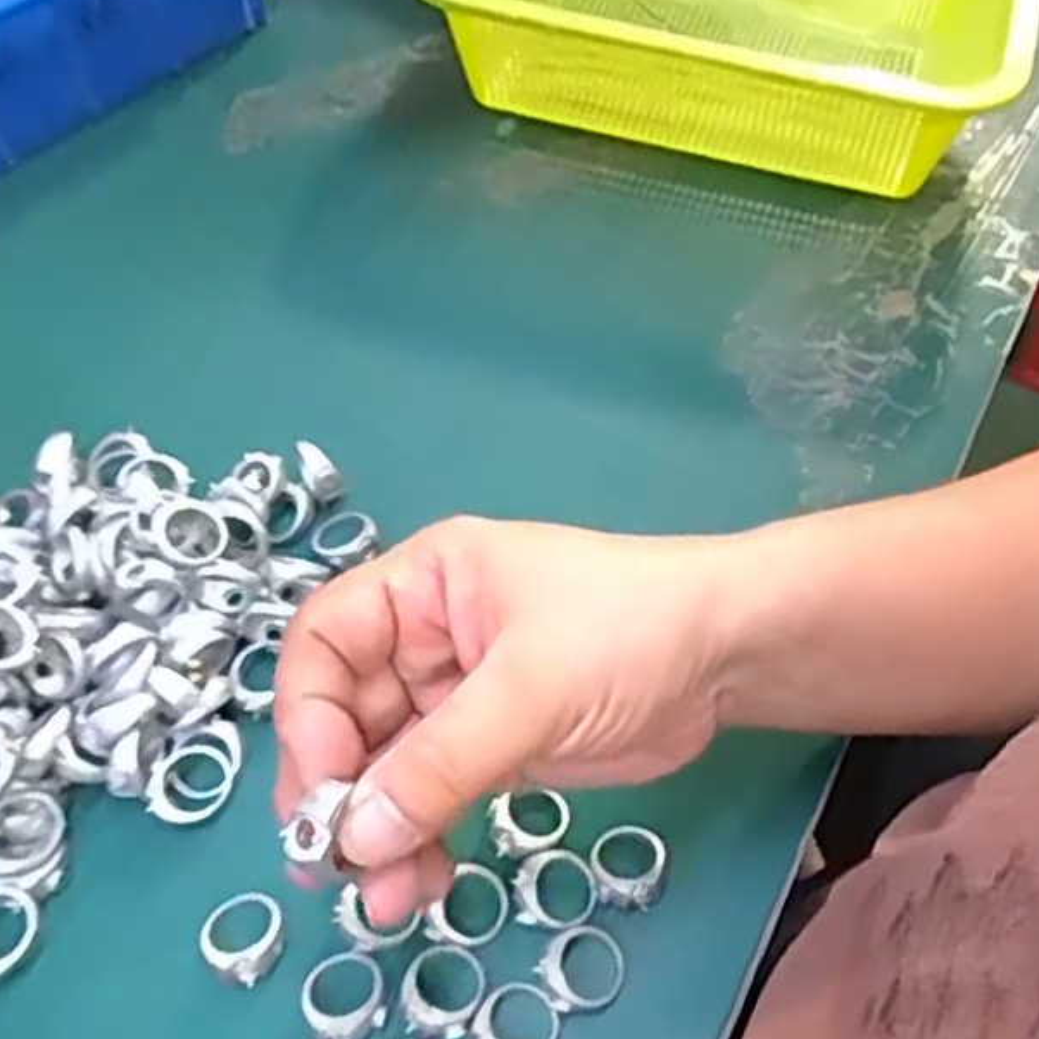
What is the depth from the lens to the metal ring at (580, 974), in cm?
29.0
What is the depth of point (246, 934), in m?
0.286
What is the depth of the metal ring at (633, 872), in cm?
30.6
